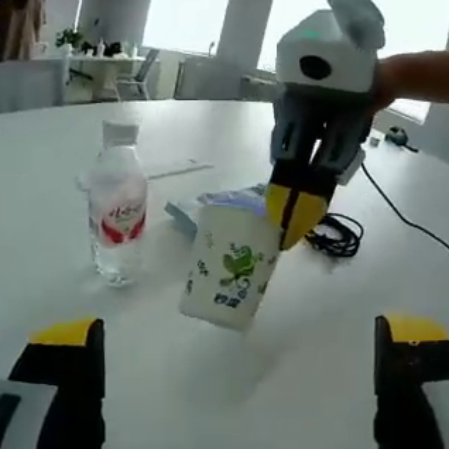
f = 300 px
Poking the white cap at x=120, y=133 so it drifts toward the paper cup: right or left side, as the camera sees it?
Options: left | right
left
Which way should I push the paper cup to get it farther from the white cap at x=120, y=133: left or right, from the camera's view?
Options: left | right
right
